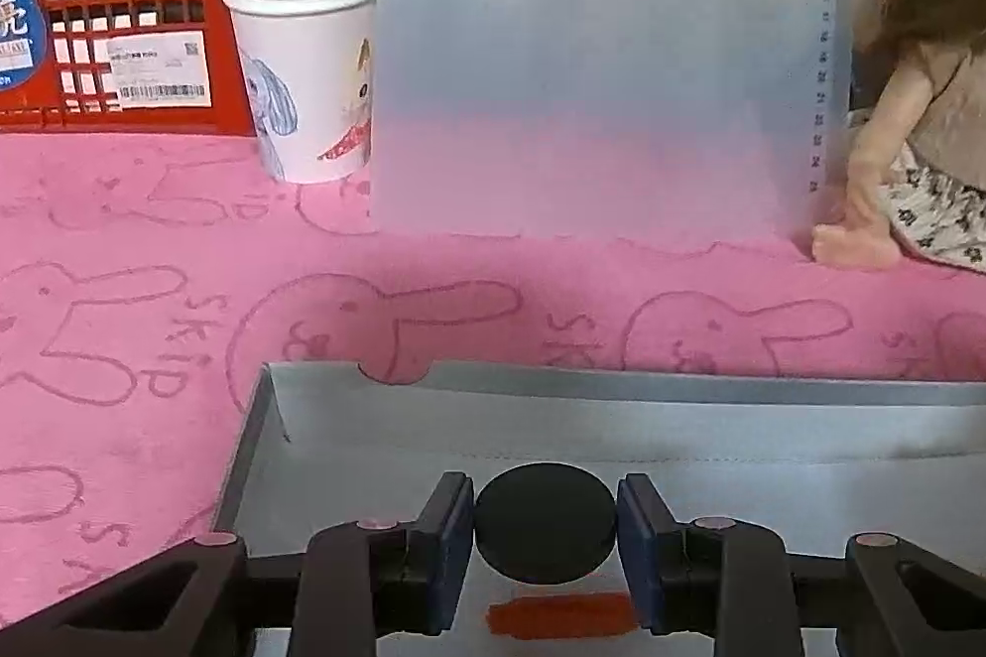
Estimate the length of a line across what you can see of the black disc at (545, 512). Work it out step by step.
Actual size ≈ 2.8 cm
Endpoints: (545, 462), (545, 585)
Apparent size = 585 - 462 = 123 px
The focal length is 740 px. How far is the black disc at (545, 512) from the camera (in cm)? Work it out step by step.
Distance from the camera = focal length · actual size / apparent size = 740 · 2.8 / 123 = 16.8 cm
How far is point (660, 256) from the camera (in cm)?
31.9
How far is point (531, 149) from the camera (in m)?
0.320
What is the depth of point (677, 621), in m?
0.101
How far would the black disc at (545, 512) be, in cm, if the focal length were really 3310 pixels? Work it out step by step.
Distance from the camera = focal length · actual size / apparent size = 3310 · 2.8 / 123 = 75.3 cm
